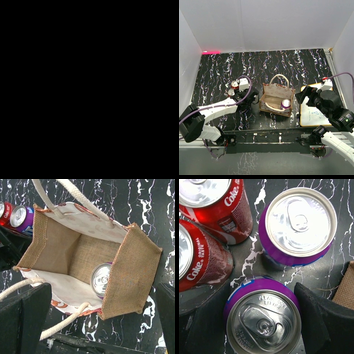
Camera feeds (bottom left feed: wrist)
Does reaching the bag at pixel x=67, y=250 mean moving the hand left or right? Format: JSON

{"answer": "left"}

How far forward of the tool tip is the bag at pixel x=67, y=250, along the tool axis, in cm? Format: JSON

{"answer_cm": 21.4}

